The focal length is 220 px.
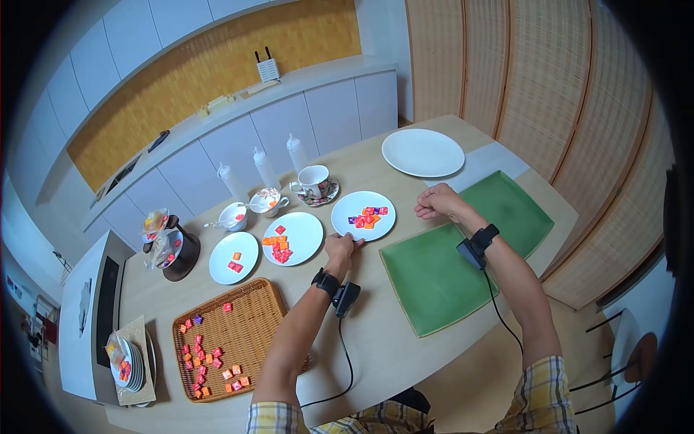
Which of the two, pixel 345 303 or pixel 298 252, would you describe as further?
pixel 298 252

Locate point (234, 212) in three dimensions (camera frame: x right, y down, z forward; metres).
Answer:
(-0.358, -0.030, 0.679)

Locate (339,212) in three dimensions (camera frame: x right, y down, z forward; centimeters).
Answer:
(-0.8, -2.5, 62.2)

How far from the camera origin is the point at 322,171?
0.658 metres

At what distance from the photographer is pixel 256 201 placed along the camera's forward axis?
68.0cm

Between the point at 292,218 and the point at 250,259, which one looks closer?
the point at 250,259

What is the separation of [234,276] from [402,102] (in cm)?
214.5

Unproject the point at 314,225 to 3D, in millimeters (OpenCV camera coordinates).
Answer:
(-77, 12, 617)

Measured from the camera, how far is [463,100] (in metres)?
1.374

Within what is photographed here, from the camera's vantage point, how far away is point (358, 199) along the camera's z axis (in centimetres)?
63.5

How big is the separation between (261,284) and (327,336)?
8.48 inches

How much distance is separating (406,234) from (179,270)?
726 mm

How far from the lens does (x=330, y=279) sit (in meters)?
0.417

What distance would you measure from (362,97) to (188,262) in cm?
180.9

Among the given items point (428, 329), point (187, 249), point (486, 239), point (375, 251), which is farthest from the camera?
point (187, 249)

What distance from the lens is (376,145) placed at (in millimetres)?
793

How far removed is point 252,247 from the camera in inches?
23.63

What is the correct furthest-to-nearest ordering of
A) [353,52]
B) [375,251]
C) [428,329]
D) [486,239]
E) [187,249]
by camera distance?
[353,52] > [187,249] > [375,251] > [428,329] > [486,239]

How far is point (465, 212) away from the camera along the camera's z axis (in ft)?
1.197

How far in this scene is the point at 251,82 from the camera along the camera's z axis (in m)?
1.831

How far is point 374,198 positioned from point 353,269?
221 mm

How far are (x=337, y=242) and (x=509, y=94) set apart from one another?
1332 mm

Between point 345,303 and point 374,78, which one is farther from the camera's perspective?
point 374,78
